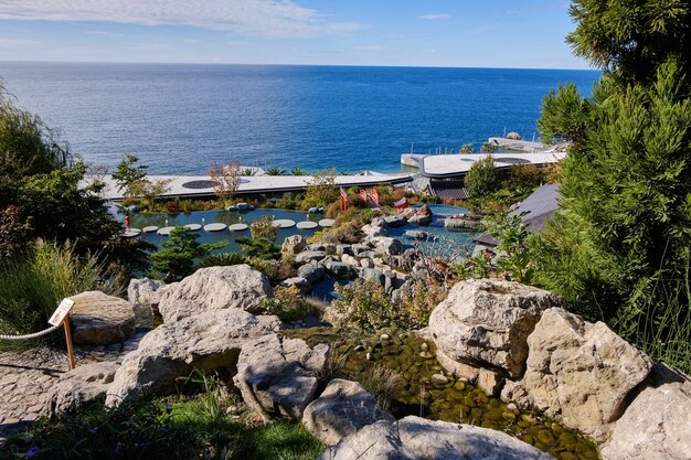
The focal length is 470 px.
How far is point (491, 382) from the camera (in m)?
4.434
